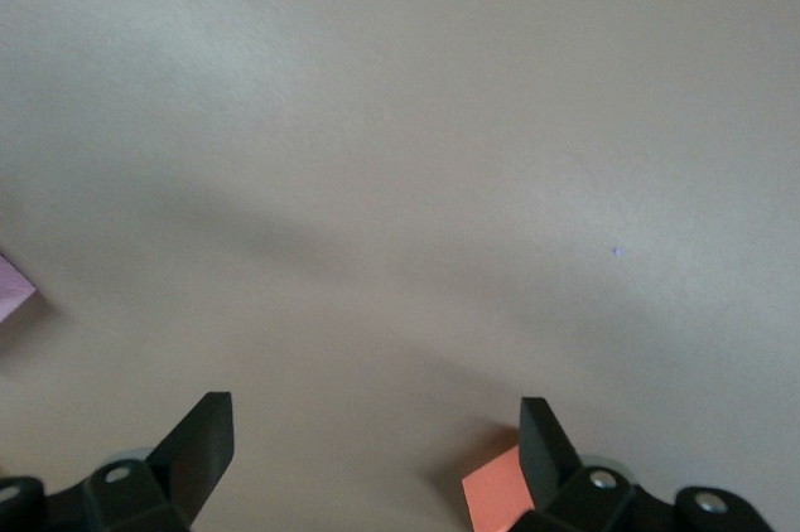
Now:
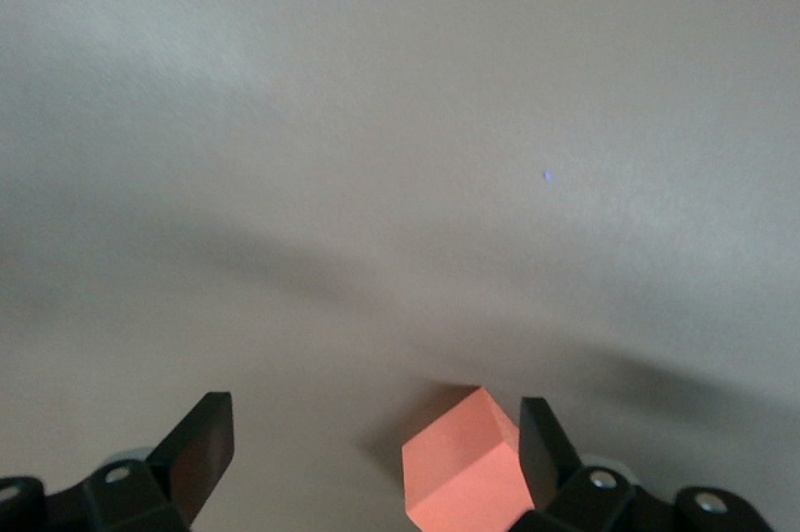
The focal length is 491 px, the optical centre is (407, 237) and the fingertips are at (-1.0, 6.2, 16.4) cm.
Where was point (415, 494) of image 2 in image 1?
[484, 527]
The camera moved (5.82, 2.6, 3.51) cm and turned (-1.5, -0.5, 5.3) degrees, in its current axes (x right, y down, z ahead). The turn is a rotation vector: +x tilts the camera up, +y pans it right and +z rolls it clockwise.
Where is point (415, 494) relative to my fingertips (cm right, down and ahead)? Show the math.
Match in image 1: (484, 527)
Lens distortion: small
With the camera's turn undone = (484, 527) rotated by (1.5, 0.5, -5.3) degrees = (513, 502)
Disparity in x = 513 − 415 = 98 px
Pixels from centre = 513 − 407 = 106 px
Depth = (focal length × move right − pixels from centre × move ahead) ÷ disparity = (491 × 5.82 − 106 × 3.51) ÷ 98 = (2857.62 − 372.06) ÷ 98 = 2485.56 ÷ 98 = 25.4 cm
Right of the camera ≈ 0.4 cm
Down from the camera ≈ 13.5 cm
From the fingertips = (right, down, depth) − fingertips = (0.4, 13.5, 25.4) − (-1.0, 6.2, 16.4) = (1.4, 7.3, 9.0) cm
Between the fingers? no
